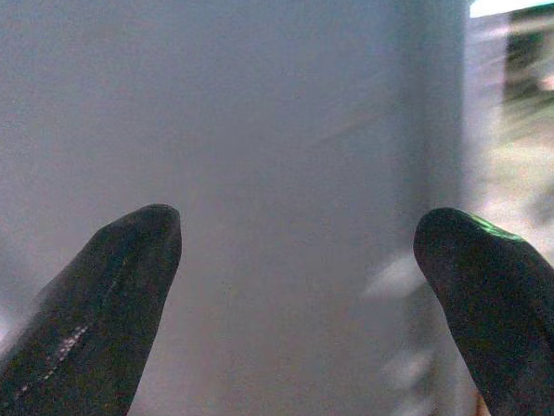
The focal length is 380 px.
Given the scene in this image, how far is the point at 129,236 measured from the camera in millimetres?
76

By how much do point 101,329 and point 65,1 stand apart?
22.9 cm

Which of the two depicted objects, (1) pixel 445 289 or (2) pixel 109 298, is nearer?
(2) pixel 109 298

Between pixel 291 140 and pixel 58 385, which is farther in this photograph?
pixel 291 140

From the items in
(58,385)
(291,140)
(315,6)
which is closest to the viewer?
(58,385)

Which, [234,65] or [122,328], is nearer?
[122,328]

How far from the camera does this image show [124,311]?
0.068m

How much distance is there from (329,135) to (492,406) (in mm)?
189

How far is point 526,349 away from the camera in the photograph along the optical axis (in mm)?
64

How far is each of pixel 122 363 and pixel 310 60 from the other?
0.191m

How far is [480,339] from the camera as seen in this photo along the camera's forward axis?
0.076 metres

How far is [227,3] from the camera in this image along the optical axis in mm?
204

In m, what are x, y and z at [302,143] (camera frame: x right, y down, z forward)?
(0.016, -0.042, 0.248)

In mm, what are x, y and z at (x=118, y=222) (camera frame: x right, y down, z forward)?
(-34, 3, 82)

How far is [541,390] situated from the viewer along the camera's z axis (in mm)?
61

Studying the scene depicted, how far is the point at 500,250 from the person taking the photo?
73 mm

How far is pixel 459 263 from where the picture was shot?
0.083 meters

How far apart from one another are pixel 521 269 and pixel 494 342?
1.5 cm

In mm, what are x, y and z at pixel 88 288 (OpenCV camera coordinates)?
(-32, 13, 63)

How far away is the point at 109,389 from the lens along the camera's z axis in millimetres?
65

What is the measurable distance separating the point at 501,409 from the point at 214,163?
0.226m

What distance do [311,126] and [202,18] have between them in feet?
0.293

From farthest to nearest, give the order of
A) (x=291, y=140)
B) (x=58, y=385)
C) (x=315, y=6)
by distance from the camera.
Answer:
(x=291, y=140)
(x=315, y=6)
(x=58, y=385)
